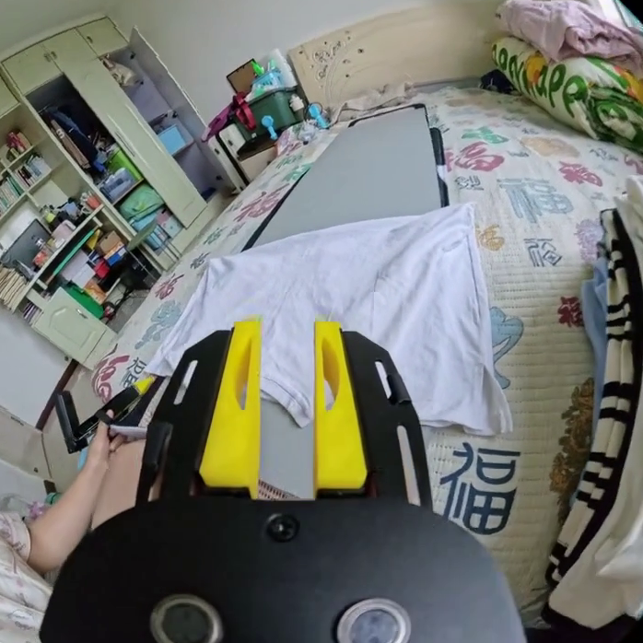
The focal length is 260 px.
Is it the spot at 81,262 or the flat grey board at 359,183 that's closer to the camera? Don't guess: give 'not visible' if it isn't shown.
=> The flat grey board at 359,183.
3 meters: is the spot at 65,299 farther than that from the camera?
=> No.
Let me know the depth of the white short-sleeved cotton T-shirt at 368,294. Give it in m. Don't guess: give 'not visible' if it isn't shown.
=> 0.38 meters.
